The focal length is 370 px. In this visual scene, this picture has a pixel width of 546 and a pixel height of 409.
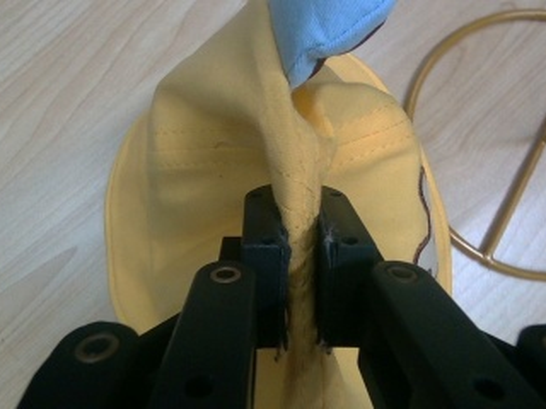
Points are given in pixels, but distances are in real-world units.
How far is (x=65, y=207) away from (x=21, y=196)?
0.03 meters

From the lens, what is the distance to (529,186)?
217mm

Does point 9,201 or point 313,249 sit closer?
point 313,249

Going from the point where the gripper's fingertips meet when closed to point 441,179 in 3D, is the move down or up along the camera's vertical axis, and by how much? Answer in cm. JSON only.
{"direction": "up", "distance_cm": 2.2}

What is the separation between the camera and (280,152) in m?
0.09

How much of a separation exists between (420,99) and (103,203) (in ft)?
0.64

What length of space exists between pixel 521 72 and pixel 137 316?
0.26m

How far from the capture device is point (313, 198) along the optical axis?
0.09 meters

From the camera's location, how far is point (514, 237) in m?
0.21

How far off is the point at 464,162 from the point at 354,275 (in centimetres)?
17.0

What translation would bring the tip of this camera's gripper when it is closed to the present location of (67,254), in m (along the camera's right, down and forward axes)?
(-0.121, 0.021, 0.089)

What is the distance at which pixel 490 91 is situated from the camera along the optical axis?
0.729 ft

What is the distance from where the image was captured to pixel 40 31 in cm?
21.8

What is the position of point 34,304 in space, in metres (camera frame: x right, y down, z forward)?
(-0.133, 0.056, 0.199)

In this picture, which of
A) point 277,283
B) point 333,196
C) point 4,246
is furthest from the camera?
point 4,246

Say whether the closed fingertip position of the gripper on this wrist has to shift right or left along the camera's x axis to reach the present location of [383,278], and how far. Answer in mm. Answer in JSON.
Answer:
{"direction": "right", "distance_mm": 16}

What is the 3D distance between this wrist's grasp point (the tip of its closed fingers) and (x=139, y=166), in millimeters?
123

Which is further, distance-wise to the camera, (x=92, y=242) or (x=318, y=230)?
(x=92, y=242)

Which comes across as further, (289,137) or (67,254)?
(67,254)

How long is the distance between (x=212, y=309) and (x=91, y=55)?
0.21 metres

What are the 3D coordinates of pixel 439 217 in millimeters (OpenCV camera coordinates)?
(90, 7, 205)

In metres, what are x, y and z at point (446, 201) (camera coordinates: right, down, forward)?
(0.098, -0.002, 0.214)

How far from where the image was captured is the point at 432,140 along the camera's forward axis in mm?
217

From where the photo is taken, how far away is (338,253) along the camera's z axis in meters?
0.08

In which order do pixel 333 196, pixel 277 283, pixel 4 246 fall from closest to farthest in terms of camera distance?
pixel 277 283 → pixel 333 196 → pixel 4 246

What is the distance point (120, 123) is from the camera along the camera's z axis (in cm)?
21.3
